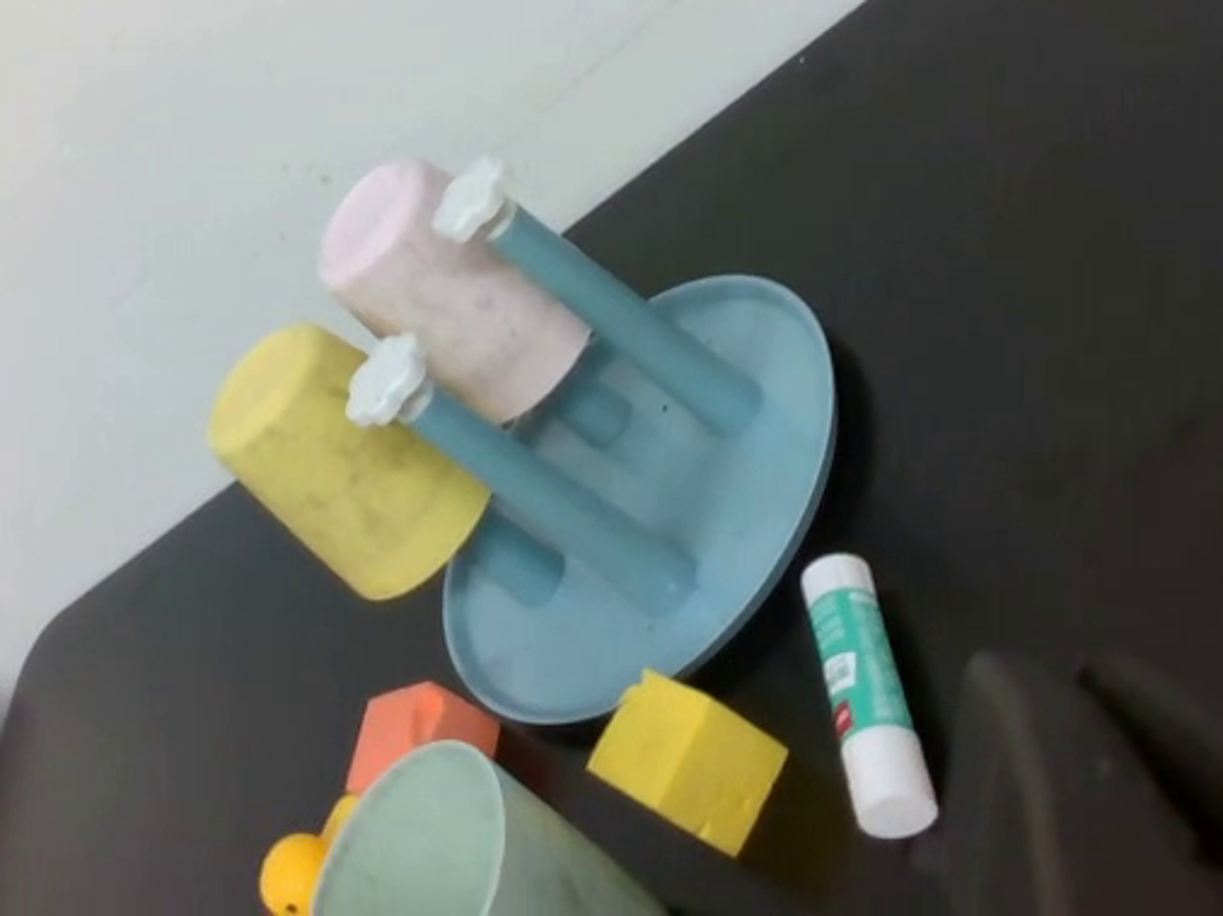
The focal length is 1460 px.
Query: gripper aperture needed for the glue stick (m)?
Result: ~0.017 m
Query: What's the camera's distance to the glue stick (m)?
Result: ~0.338 m
